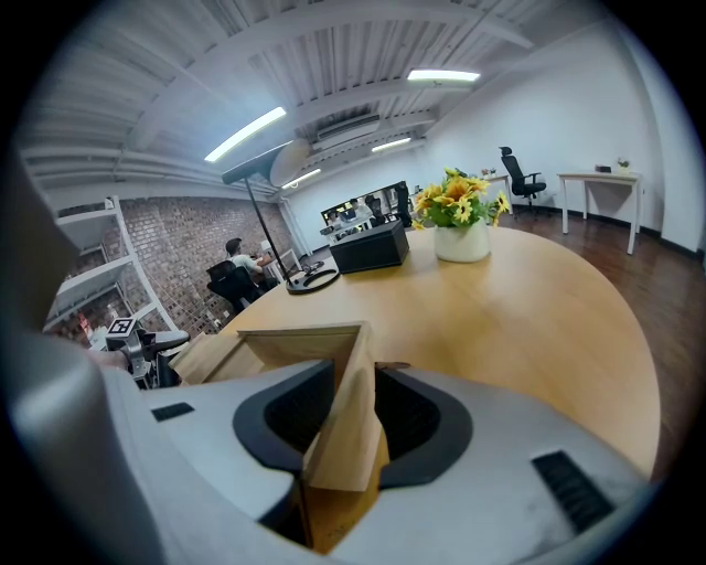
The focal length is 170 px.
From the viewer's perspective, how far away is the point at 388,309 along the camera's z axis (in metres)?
0.288

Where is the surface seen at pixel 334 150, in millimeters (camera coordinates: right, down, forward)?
(-553, -3694, 4060)

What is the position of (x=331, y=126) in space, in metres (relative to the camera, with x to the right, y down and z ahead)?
(-0.515, -3.490, 2.983)

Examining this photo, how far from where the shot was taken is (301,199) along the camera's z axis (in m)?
5.357

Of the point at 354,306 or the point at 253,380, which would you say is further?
the point at 354,306

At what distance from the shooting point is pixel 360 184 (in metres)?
5.186

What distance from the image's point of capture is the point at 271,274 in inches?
108.98

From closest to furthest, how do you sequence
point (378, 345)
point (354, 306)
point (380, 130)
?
point (378, 345) → point (354, 306) → point (380, 130)

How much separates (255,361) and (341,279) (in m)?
0.329

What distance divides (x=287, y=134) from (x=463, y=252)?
418.4 centimetres

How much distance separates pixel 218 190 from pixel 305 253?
345.1 cm

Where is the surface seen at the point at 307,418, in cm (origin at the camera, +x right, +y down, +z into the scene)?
(-2.6, 7.6, 7.4)

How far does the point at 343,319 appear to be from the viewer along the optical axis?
0.314 m

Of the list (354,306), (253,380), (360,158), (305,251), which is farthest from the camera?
(305,251)

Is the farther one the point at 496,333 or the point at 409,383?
the point at 496,333

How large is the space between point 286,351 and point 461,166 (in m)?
5.384

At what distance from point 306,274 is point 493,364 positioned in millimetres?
634

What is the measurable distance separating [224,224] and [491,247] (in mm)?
4105

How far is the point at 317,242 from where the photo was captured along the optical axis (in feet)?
19.100

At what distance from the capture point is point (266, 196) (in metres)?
4.860

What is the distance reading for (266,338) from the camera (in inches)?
8.03

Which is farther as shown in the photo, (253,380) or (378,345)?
(378,345)

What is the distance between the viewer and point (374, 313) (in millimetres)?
293
